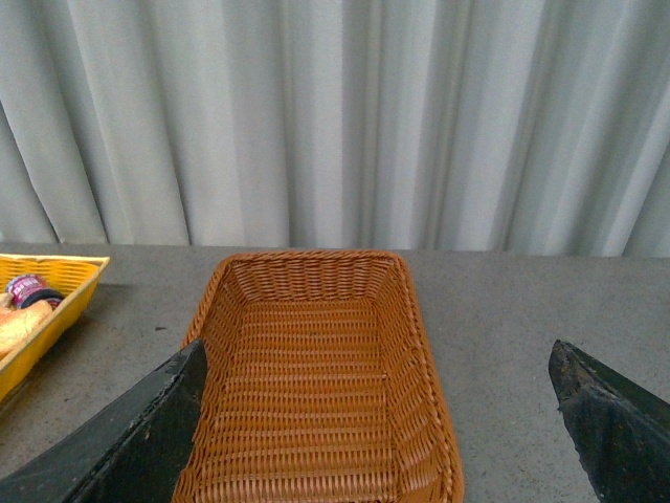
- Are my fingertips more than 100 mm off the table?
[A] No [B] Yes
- [B]
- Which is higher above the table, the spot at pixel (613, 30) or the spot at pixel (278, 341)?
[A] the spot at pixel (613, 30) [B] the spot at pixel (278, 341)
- [A]
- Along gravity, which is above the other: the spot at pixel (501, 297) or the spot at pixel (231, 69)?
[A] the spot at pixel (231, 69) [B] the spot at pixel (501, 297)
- [A]
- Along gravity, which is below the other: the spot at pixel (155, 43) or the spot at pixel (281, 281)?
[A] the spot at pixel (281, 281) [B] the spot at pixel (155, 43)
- [A]
